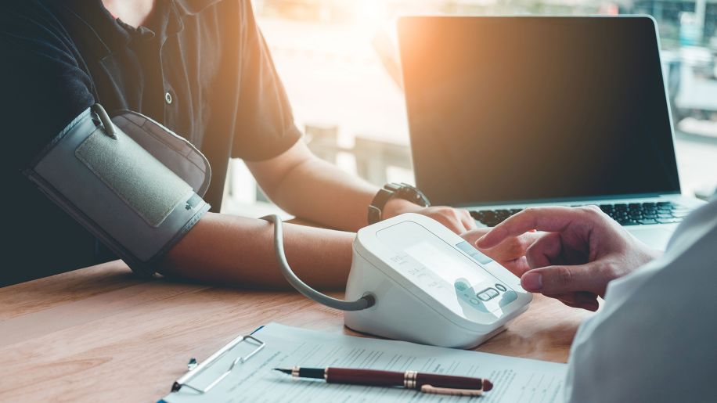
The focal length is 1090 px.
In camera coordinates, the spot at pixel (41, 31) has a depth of 91.8 cm.
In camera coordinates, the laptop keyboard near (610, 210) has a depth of 111.9 cm.
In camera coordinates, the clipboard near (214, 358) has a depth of 74.3 cm.
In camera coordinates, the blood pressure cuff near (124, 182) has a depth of 88.0 cm.
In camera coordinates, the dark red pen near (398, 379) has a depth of 71.2 cm.
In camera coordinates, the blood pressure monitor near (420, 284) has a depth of 77.4 cm.
